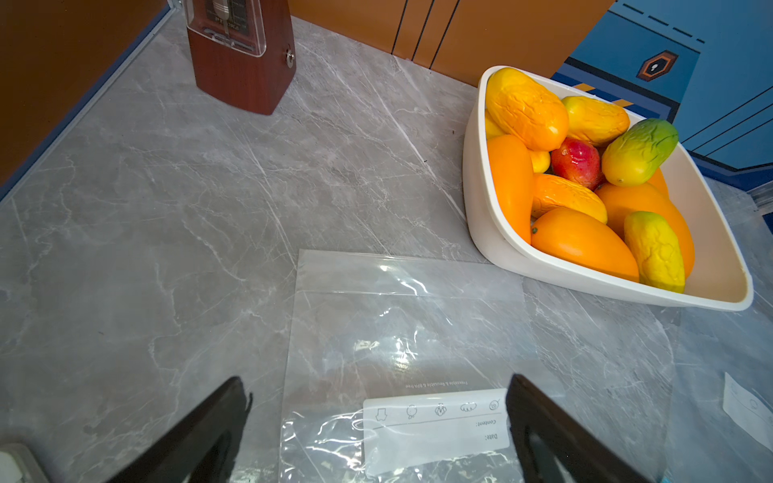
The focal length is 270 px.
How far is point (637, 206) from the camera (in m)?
0.344
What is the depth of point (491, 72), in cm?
35.7
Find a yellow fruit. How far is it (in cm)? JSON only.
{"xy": [650, 237], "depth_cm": 31.0}
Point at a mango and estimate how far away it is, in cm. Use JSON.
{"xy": [637, 153], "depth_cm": 32.4}
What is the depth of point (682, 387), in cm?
32.9
